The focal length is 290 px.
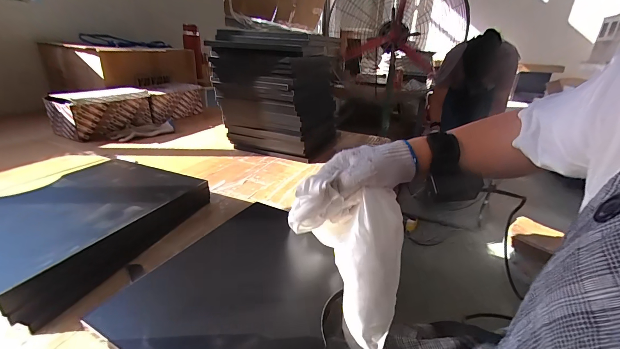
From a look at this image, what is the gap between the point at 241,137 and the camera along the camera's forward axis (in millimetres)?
829

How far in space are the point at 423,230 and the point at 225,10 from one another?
211.9 cm

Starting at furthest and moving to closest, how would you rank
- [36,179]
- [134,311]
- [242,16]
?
1. [242,16]
2. [36,179]
3. [134,311]

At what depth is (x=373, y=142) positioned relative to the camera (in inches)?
43.01

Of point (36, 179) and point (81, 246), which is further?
point (36, 179)

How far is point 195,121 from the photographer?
121.0 centimetres

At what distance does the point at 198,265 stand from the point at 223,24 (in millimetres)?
2381

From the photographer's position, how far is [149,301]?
1.062ft

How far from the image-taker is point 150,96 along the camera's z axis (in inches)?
39.72

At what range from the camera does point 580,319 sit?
15.7 centimetres

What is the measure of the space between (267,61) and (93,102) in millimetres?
550

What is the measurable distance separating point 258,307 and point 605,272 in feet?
0.95

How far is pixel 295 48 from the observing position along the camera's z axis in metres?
0.66

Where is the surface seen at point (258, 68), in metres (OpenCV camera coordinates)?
(-0.125, -0.255, 0.706)

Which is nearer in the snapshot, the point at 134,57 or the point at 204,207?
the point at 204,207

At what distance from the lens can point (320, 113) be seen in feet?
2.91

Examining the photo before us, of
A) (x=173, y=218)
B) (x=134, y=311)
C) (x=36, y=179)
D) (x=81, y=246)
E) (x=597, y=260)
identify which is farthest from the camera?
(x=36, y=179)

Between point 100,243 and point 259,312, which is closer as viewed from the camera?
point 259,312

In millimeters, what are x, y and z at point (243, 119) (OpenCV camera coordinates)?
(-181, -151, 798)

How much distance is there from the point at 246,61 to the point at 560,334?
0.71m

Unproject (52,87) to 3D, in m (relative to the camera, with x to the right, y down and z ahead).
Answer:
(-0.973, -0.330, 1.106)

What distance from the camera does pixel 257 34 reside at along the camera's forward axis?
678 mm

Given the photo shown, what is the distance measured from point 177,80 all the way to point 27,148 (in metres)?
0.67
